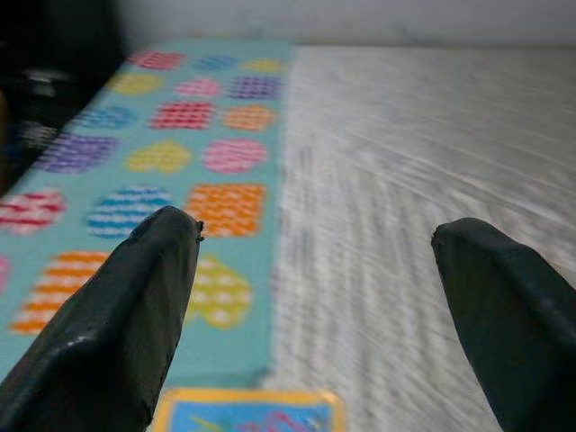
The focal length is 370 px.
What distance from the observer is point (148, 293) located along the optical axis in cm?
6.7

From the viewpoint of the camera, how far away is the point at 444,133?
794mm

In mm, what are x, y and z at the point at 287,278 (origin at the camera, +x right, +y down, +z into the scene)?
(-2, 91, 497)

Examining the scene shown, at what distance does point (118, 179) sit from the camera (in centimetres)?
67.7

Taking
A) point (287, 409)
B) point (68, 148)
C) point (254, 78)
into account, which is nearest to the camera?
point (287, 409)

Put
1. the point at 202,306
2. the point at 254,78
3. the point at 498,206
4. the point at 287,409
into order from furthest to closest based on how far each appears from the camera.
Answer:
the point at 254,78 → the point at 498,206 → the point at 202,306 → the point at 287,409

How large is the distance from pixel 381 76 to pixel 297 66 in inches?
9.84

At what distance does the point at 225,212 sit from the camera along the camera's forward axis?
1.969 ft

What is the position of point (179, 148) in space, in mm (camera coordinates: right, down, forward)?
(-226, -132, 755)

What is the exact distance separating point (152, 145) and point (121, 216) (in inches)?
8.72

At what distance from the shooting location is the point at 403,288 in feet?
1.58

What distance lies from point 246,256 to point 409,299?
0.23 meters

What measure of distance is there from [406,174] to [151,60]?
2.803 feet

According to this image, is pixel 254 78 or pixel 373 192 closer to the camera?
pixel 373 192

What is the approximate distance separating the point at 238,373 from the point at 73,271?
0.945 ft

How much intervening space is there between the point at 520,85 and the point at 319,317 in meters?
0.93

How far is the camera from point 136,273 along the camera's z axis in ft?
0.22

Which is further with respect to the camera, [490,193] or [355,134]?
[355,134]

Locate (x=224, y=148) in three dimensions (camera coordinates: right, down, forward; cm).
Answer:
(-13.3, -13.1, 75.3)

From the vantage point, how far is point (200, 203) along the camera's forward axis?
2.033ft

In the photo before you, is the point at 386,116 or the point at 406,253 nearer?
the point at 406,253

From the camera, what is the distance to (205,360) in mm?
405

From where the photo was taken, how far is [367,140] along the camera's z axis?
0.77m
